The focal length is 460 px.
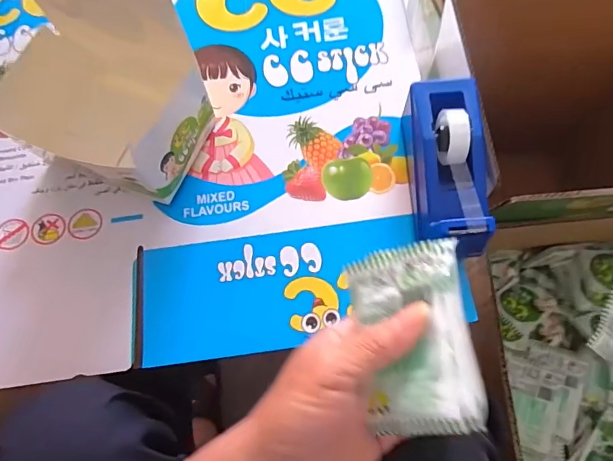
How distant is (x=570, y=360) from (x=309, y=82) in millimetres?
463

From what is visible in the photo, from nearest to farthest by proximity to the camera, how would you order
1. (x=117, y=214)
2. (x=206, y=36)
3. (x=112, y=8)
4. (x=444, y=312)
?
(x=444, y=312)
(x=112, y=8)
(x=117, y=214)
(x=206, y=36)

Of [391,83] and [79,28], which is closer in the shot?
[79,28]

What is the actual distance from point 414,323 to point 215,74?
36.9 cm

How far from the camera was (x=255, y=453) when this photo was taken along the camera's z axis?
0.25 metres

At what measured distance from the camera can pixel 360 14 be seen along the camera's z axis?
509 millimetres

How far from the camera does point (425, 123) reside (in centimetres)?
39.2

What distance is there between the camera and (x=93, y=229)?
0.46m

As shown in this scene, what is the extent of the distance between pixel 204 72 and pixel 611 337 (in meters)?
0.47

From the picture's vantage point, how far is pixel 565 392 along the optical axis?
1.802ft

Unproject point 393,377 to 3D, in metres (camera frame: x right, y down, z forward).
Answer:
(0.051, 0.084, 0.263)

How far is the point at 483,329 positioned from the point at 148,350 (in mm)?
319

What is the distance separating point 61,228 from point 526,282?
1.906 ft

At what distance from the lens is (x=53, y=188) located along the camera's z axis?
474mm

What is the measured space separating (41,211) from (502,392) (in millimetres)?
492

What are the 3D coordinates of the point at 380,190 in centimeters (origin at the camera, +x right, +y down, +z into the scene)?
(7.3, -4.0, 44.7)

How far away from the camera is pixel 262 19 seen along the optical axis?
521 millimetres

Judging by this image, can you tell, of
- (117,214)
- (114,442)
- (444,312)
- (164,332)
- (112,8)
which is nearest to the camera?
(444,312)

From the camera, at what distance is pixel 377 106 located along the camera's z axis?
47.4 centimetres

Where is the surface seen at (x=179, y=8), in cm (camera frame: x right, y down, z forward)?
(-14.5, -25.6, 52.7)

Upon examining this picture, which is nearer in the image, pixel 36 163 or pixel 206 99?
pixel 206 99

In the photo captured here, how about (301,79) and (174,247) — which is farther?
(301,79)

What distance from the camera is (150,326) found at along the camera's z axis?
0.42m
